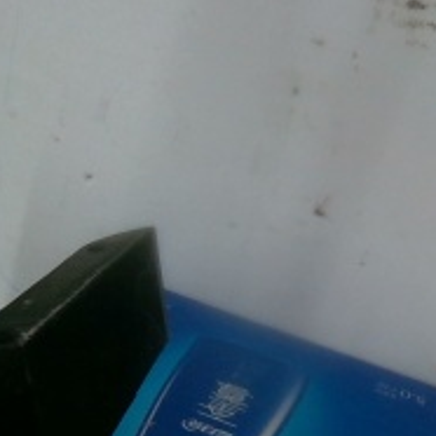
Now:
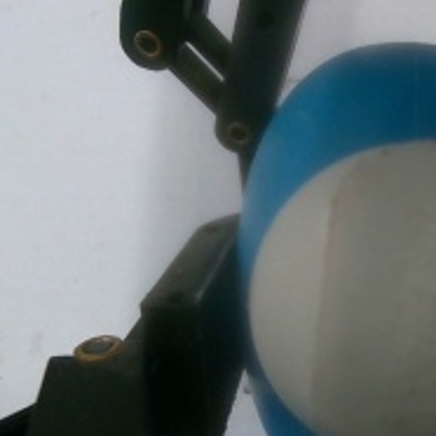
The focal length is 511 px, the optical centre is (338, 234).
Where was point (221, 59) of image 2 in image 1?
moved
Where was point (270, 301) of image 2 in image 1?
moved
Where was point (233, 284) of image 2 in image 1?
moved
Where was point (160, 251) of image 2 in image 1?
[257, 36]
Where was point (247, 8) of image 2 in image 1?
moved
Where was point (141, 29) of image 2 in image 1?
moved
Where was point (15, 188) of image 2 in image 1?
out of view
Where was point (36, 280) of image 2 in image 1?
[113, 38]
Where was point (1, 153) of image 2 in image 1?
out of view
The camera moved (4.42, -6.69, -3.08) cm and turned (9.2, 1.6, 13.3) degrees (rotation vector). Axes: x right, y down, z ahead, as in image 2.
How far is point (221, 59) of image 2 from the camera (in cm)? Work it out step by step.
Same point in image 1: it moved, so can't triangulate
Estimated depth: about 10.0 cm
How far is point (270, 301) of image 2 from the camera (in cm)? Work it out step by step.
Same point in image 1: it moved, so can't triangulate
Estimated depth: about 7.8 cm
